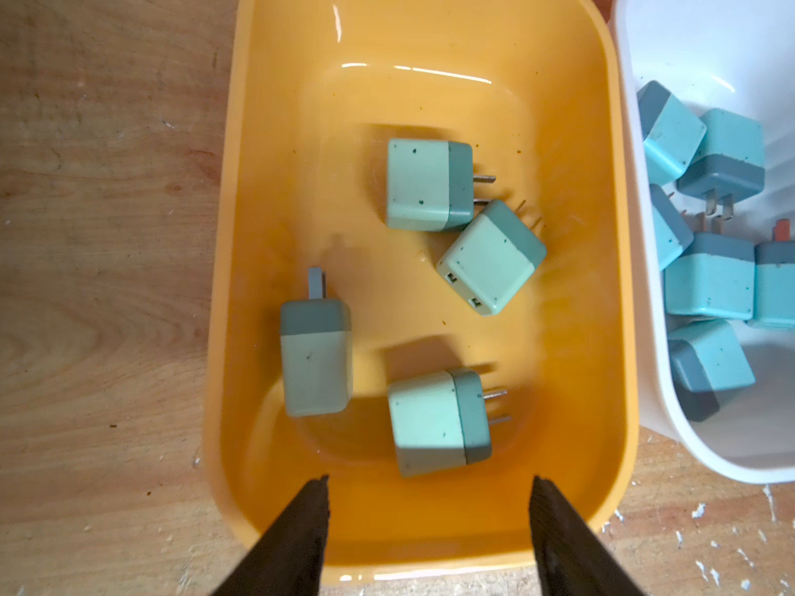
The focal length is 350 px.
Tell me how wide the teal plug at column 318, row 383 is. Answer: 2.9 centimetres.
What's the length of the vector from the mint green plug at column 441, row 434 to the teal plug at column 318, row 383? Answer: 6.2 centimetres.
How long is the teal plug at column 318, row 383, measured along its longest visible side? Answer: 6.7 centimetres.
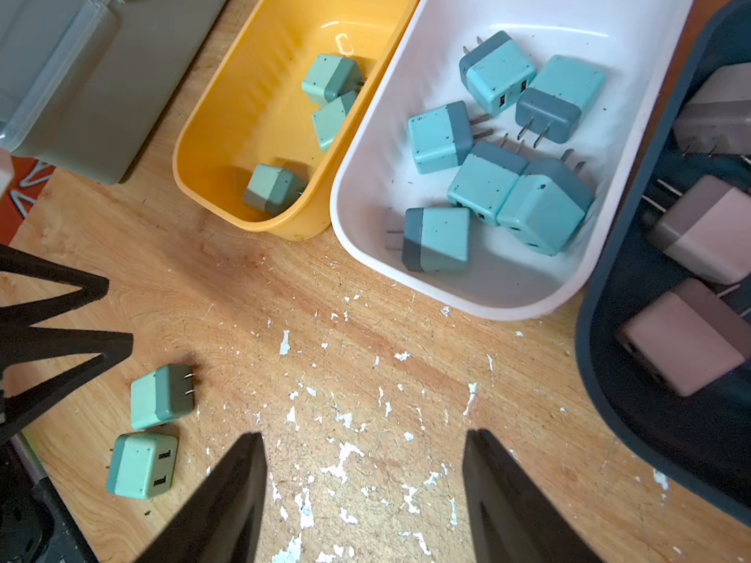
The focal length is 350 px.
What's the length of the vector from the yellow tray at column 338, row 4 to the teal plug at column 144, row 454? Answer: 43.0 centimetres.
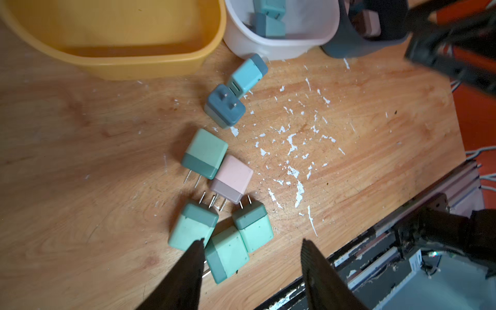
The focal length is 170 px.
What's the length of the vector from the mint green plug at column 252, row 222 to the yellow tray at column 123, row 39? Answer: 24.8 centimetres.
